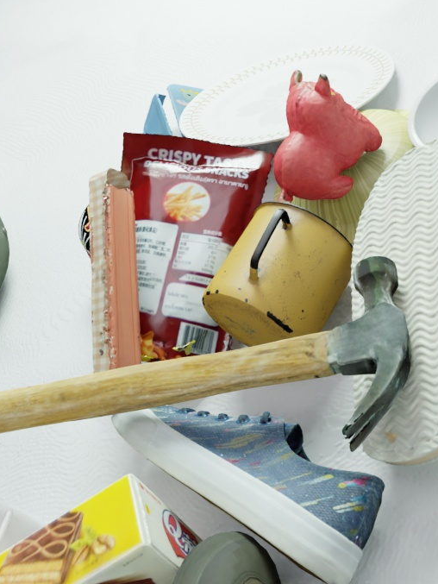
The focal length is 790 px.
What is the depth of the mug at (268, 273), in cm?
63.2
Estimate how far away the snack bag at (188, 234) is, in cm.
69.6
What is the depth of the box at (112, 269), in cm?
64.4
